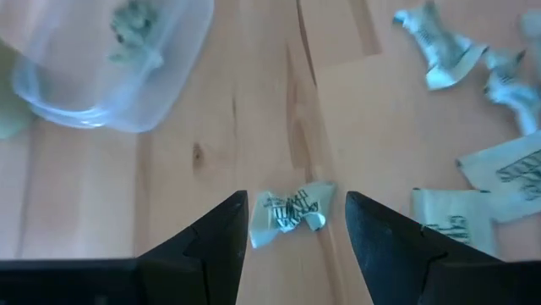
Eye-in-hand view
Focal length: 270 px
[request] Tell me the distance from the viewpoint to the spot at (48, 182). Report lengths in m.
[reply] 0.202 metres.
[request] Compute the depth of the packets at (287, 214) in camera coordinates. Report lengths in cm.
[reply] I'd estimate 14.3 centimetres.
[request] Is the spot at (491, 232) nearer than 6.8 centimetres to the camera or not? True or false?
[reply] False.
